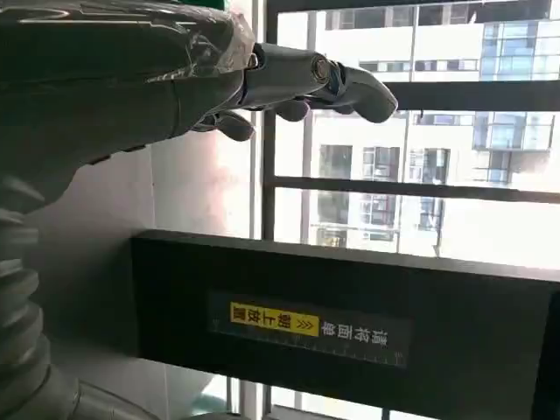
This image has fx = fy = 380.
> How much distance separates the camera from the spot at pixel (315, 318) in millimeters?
approximately 375 millimetres
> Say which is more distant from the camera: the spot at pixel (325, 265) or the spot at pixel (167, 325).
the spot at pixel (167, 325)
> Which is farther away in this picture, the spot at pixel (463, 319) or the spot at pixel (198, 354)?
the spot at pixel (198, 354)
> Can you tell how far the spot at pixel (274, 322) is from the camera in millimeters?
approximately 390 millimetres
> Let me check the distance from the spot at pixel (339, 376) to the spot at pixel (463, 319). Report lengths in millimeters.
approximately 134 millimetres
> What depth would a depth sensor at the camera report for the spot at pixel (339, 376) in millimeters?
approximately 376 millimetres
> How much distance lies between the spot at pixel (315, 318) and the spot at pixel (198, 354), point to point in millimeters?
approximately 149 millimetres
